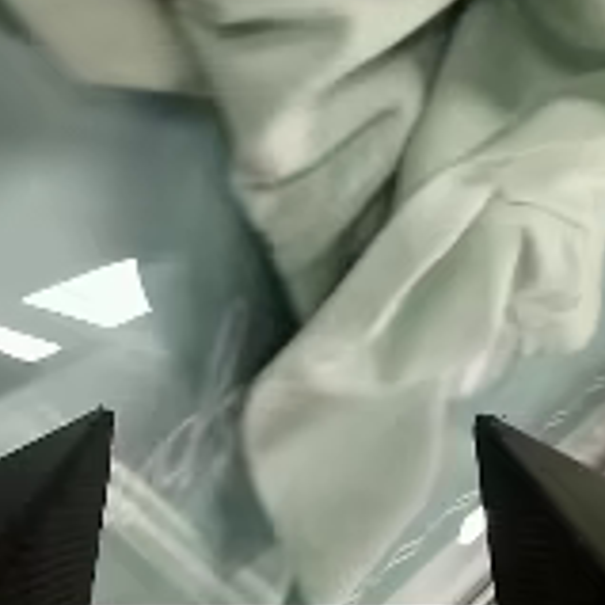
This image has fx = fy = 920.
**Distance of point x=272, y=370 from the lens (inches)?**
Measured from the camera, point x=272, y=370 is 8.6 in away.

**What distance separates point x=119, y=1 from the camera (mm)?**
In this image, the depth of point x=119, y=1 is roughly 158 mm.

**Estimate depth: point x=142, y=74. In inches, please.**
The depth of point x=142, y=74 is 6.5 in.

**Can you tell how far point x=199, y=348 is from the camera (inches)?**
In camera coordinates, point x=199, y=348 has a depth of 8.1 in.

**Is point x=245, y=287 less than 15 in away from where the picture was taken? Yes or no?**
Yes.

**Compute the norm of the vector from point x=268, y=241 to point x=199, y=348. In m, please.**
The estimated distance from point x=199, y=348 to point x=268, y=241 is 0.028 m.

